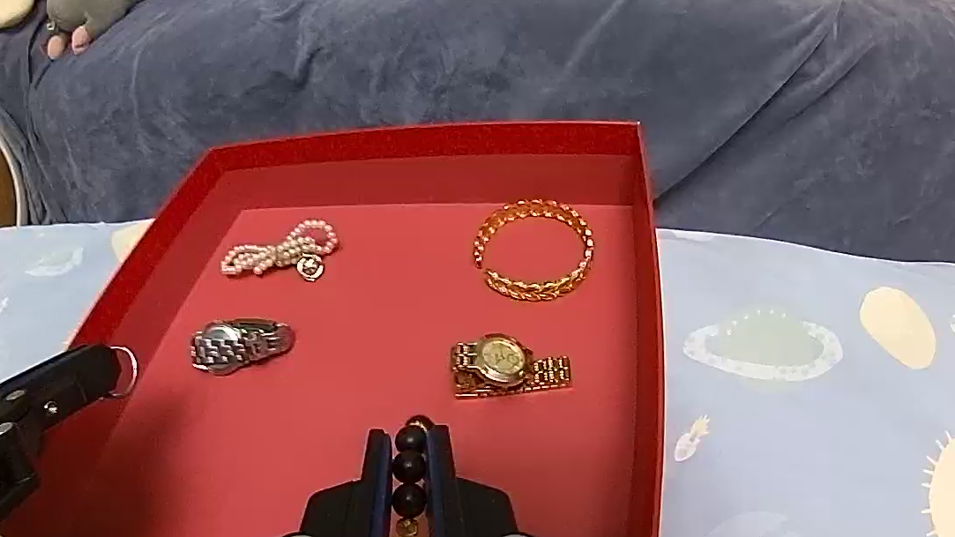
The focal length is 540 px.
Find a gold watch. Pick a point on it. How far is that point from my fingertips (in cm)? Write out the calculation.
Where the fingertips would meet: at (412, 452), depth: about 12.9 cm
Gold watch: at (496, 364), depth: about 19.8 cm
Ahead = object depth - fingertip depth = 19.8 - 12.9 = 6.9 cm
Right of the fingertips: about 3.2 cm
Down from the fingertips: about -1.4 cm
Distance = sqrt(ahead^2 + right^2 + down^2) = sqrt(6.9^2 + 3.2^2 + (-1.4)^2) = 7.7 cm
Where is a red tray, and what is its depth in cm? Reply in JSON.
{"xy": [164, 484], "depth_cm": 21.4}
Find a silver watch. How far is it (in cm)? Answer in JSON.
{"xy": [227, 345], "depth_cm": 24.2}
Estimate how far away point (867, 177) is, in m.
0.48
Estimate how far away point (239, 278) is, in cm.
29.0
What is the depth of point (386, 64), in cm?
64.8
